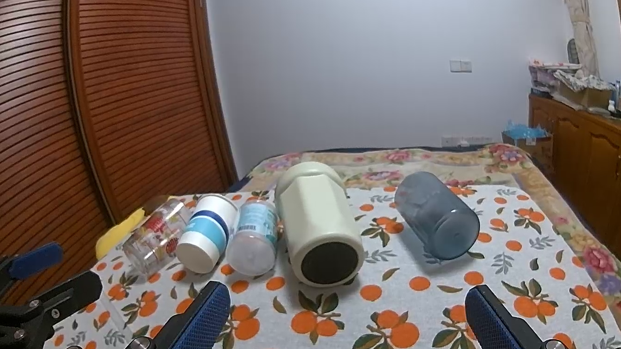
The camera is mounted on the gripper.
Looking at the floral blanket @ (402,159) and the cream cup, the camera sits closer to the cream cup.
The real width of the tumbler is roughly 62 mm.
